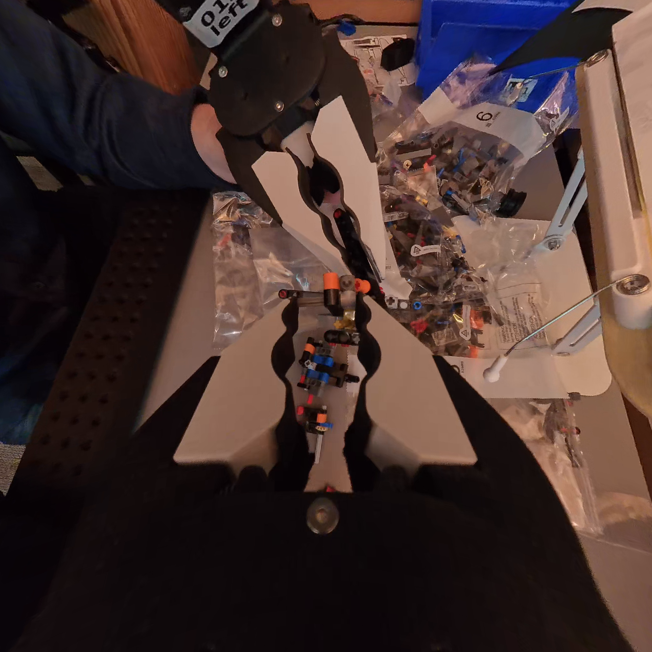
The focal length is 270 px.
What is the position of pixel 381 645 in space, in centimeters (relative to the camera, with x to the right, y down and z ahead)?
(0.7, 4.3, 3.7)

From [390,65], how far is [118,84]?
1.373 feet

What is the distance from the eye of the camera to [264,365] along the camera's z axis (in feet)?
0.292

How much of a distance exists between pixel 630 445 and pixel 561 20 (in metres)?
0.455

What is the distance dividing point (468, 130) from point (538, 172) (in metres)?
0.128

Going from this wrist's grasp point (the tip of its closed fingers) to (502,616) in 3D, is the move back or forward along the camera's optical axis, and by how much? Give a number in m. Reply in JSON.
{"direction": "back", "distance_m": 0.114}

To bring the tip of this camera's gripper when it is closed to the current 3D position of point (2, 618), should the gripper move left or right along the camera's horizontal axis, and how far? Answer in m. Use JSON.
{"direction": "left", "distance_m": 0.218}

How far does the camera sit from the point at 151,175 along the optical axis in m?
0.347

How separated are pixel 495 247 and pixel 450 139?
0.172 metres

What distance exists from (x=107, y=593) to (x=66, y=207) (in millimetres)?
630

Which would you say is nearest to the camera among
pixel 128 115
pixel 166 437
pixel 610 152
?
pixel 166 437

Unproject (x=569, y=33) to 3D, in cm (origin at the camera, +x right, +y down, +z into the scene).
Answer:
(23.5, -28.2, 26.4)

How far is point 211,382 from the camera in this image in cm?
8.2

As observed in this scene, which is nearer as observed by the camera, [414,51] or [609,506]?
[609,506]

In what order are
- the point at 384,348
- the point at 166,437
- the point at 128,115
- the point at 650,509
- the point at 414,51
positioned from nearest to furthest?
1. the point at 166,437
2. the point at 384,348
3. the point at 650,509
4. the point at 128,115
5. the point at 414,51

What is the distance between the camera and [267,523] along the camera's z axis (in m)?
0.048

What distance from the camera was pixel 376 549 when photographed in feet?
0.148

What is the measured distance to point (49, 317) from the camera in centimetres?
35.3

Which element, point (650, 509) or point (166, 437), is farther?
point (650, 509)

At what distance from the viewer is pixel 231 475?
6.4 cm

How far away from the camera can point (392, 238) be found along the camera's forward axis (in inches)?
13.11

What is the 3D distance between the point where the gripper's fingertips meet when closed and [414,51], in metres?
0.583

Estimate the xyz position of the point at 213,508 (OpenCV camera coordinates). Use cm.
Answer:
(-2.1, 3.3, 5.0)

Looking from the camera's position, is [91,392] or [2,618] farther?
[91,392]

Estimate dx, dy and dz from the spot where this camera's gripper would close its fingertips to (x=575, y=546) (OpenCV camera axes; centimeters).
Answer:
(4.4, 5.5, -10.3)

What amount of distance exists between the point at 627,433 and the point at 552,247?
0.213 meters

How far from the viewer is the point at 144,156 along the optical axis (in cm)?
32.8
